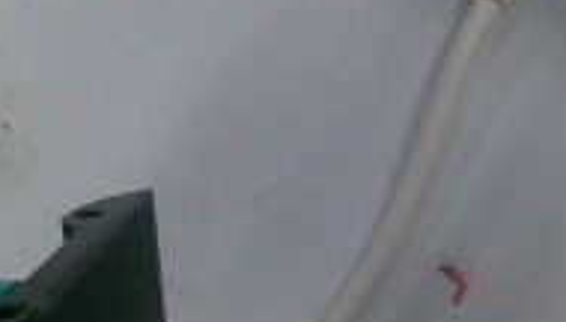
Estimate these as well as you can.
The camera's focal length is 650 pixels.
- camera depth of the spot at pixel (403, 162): 17.3 centimeters
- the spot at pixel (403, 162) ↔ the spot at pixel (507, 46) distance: 4.1 centimeters
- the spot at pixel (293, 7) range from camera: 18.8 centimeters
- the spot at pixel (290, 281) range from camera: 17.6 centimeters
